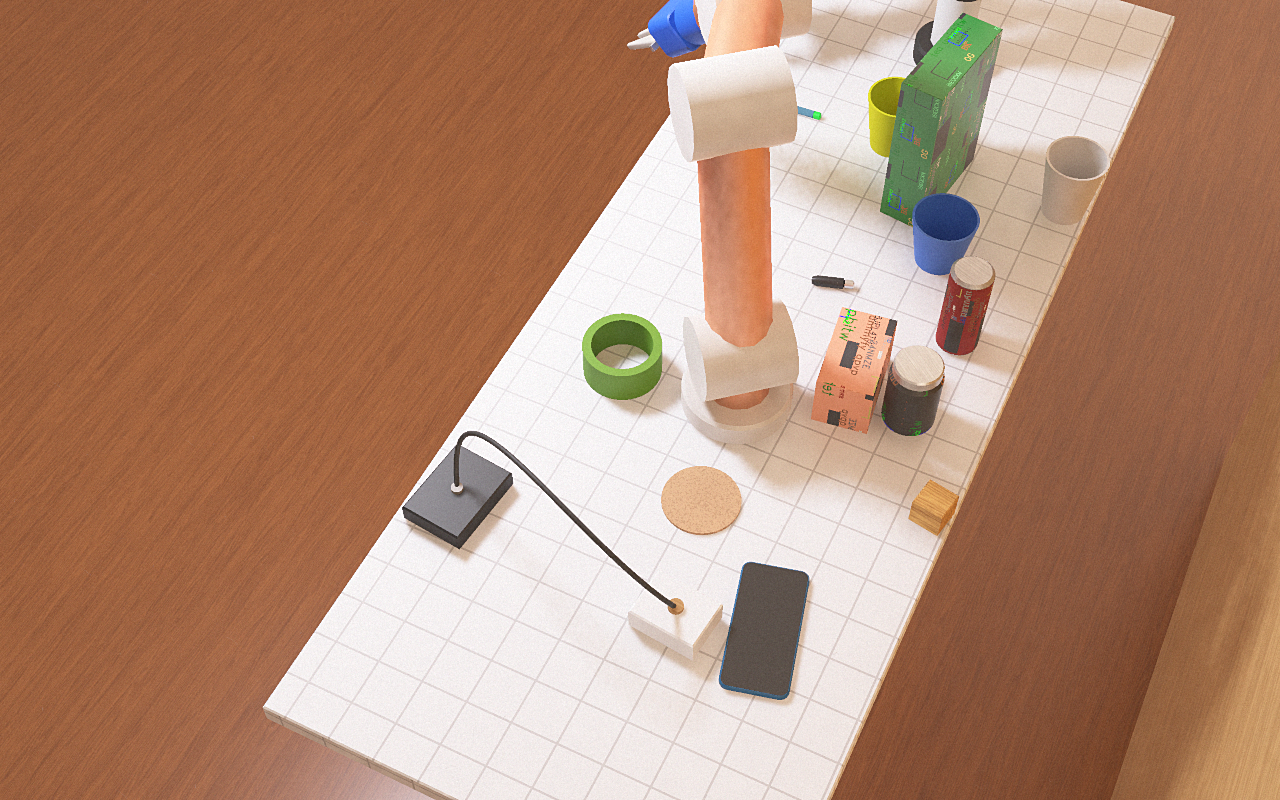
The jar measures 0.06 meters across.
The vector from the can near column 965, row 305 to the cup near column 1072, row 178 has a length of 0.27 meters.
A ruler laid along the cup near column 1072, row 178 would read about 0.11 meters.
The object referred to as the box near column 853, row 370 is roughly 0.14 meters long.
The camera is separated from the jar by 1.87 meters.
